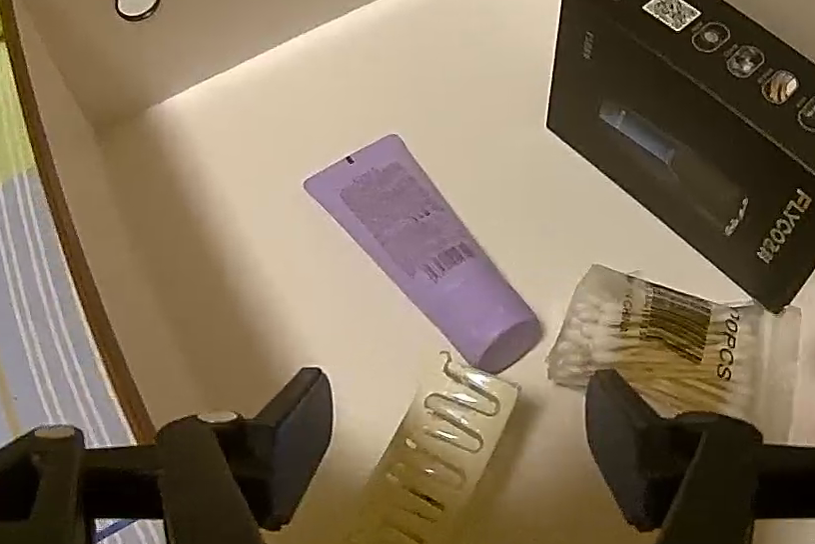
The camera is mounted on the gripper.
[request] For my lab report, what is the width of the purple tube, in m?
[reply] 0.033
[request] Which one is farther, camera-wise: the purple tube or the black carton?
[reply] purple tube
